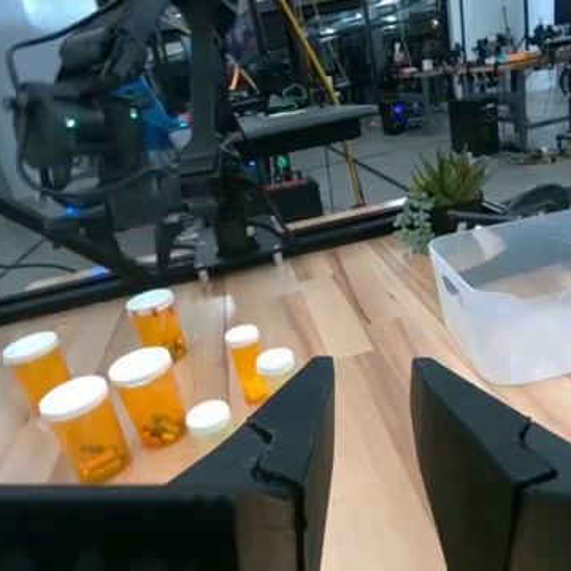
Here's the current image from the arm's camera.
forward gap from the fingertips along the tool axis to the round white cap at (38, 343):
280 millimetres
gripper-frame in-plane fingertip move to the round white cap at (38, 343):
left 252 millimetres, then down 136 millimetres
